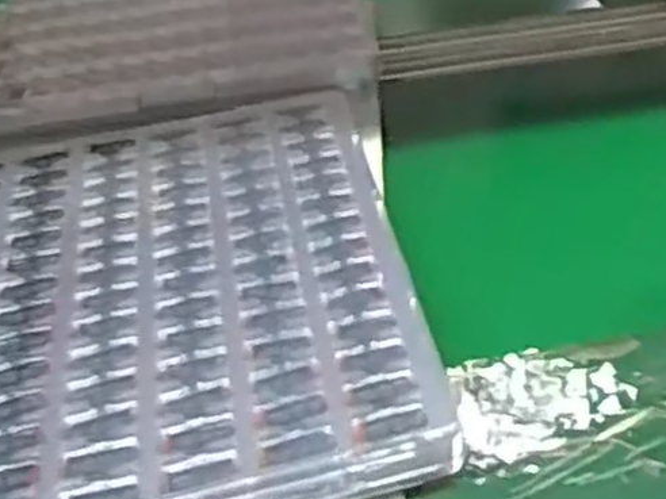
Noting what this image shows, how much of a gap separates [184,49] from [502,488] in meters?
0.583

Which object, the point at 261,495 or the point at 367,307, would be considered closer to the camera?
the point at 261,495

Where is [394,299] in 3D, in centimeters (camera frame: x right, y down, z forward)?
(4.4, 3.4, 62.6)

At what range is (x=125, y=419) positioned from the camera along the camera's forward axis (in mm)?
596

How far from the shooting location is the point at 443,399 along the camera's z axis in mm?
561

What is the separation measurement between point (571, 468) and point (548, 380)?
6.9cm

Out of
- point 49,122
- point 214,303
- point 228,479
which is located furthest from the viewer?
point 49,122

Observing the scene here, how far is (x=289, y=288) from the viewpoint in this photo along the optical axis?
657 millimetres

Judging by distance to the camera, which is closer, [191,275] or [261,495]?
[261,495]

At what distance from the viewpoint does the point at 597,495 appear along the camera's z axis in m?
0.553

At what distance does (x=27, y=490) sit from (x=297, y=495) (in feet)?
0.509

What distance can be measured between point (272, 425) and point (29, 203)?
333 millimetres

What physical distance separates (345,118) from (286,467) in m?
0.368

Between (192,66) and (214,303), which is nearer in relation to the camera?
(214,303)

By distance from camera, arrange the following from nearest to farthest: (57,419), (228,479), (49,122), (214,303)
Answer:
(228,479) < (57,419) < (214,303) < (49,122)

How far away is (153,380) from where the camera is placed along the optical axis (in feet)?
2.011

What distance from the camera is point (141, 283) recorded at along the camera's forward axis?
68.2cm

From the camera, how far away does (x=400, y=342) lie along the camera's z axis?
59.8 centimetres

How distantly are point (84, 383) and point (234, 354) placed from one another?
9.9cm

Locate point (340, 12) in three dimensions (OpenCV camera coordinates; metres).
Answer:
(0.008, -0.258, 0.962)

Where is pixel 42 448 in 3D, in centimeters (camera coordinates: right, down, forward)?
(-17.2, 11.7, 57.8)

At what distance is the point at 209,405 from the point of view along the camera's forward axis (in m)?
0.592

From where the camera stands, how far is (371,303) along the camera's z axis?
0.631 meters
